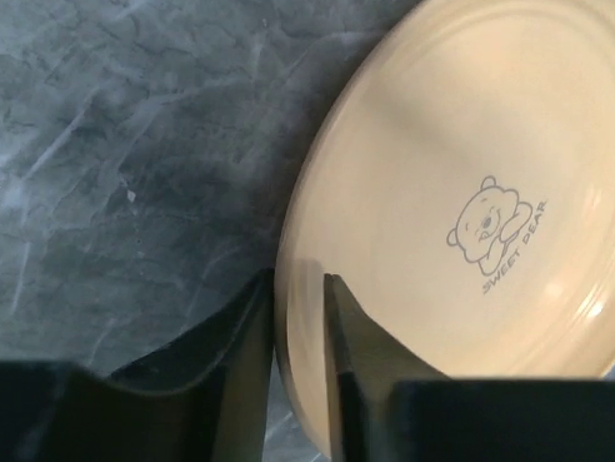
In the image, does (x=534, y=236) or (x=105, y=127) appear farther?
(x=534, y=236)

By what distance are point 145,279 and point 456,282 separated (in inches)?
4.56

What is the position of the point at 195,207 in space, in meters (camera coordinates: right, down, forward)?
(-0.032, -0.007, 0.140)

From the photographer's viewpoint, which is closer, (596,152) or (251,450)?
(251,450)

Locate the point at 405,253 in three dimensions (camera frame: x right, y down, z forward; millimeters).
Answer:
(35, 8, 173)

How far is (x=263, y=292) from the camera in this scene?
125mm

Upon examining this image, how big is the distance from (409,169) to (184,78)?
2.99 inches

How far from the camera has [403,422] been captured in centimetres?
3.3

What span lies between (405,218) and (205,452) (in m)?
0.119

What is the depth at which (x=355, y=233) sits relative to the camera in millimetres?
160

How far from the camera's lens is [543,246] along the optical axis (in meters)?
0.206

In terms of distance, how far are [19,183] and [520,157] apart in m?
0.162

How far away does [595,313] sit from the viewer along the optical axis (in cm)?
22.6

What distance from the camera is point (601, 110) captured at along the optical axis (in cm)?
18.7

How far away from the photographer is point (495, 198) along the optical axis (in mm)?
183

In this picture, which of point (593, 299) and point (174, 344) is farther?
point (593, 299)

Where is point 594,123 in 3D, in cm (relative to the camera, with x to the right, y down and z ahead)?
(11.4, -4.3, 18.9)

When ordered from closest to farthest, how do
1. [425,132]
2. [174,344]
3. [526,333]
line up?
[174,344], [425,132], [526,333]

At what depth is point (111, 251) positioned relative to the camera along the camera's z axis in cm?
13.5

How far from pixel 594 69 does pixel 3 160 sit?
0.631ft

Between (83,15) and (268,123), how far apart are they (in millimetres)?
53

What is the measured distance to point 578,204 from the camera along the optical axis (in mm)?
205

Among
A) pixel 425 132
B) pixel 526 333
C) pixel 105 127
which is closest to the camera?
pixel 105 127
